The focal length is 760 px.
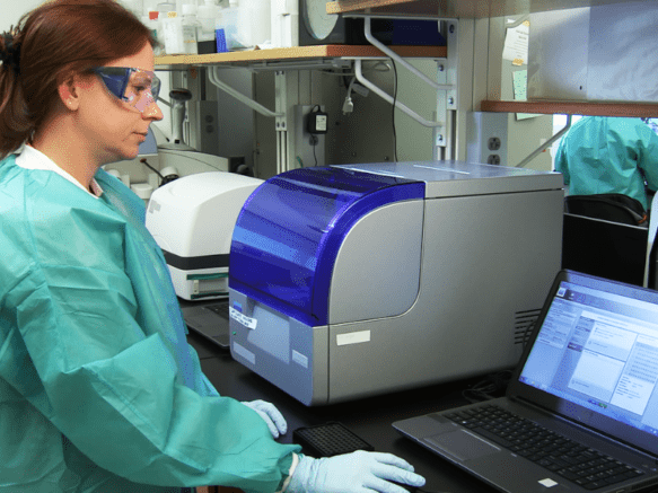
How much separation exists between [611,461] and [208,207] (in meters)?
1.32

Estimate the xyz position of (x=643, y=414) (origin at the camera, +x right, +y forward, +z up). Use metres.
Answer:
(0.45, 1.07, -0.24)

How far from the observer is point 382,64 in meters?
2.27

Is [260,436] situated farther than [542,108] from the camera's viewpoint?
No

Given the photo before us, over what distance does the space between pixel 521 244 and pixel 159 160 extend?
1.80m

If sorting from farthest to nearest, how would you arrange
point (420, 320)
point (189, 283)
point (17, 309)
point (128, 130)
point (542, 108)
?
point (189, 283)
point (542, 108)
point (420, 320)
point (128, 130)
point (17, 309)

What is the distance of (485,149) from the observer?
1.77m

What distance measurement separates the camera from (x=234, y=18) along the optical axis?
7.21 feet

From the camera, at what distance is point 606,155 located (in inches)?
150

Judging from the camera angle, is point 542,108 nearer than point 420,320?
No

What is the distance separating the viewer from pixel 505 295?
1399 millimetres

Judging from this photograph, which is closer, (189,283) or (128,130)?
(128,130)

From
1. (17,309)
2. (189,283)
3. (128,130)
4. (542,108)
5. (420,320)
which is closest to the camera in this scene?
(17,309)

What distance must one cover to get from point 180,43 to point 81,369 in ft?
6.32

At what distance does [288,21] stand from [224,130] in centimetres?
130

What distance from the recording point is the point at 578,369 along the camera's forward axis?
3.87 ft

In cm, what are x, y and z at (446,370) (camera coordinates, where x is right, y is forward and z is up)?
(21, 136, -22)

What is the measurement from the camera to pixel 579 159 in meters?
3.92

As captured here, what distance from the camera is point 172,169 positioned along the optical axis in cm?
284

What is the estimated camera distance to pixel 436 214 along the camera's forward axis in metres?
1.32

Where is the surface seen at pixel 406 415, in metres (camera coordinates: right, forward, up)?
(0.13, 1.31, -0.29)

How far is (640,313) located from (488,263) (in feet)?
1.05

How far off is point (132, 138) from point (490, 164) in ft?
3.22
